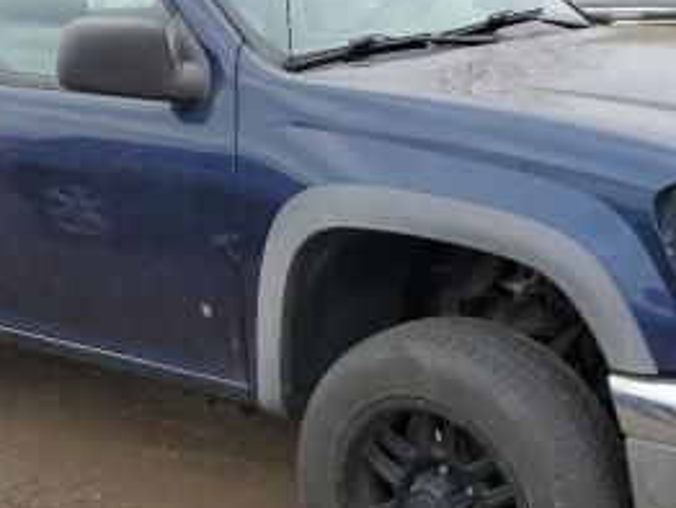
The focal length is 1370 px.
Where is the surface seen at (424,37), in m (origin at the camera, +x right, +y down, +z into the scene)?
(0.24, -0.59, 3.76)

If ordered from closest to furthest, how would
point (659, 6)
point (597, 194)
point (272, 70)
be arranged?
point (597, 194)
point (272, 70)
point (659, 6)

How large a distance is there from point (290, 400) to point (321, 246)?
1.48 feet

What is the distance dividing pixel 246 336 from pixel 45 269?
0.75 meters

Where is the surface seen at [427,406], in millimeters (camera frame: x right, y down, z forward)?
(198, 339, 3039)

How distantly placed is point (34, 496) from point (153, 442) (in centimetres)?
53

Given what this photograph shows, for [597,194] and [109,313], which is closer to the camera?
[597,194]

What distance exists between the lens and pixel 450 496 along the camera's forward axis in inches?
122

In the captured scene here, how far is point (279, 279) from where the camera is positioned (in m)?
3.32

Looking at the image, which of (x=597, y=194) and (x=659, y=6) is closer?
(x=597, y=194)

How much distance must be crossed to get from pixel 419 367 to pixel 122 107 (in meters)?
1.14

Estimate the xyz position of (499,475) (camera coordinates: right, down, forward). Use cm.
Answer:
(36, 50, 305)

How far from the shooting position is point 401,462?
3194mm

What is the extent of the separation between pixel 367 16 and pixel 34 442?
6.49 feet

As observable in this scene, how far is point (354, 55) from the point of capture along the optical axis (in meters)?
3.56

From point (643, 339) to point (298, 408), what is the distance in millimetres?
1092

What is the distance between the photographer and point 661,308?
107 inches

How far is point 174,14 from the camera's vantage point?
3567 mm

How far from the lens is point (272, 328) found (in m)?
3.38

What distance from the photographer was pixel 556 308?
3.36 m

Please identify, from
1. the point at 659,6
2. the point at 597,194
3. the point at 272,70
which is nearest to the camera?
the point at 597,194

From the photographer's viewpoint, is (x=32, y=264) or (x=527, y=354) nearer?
(x=527, y=354)

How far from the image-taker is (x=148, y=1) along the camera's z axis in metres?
3.68
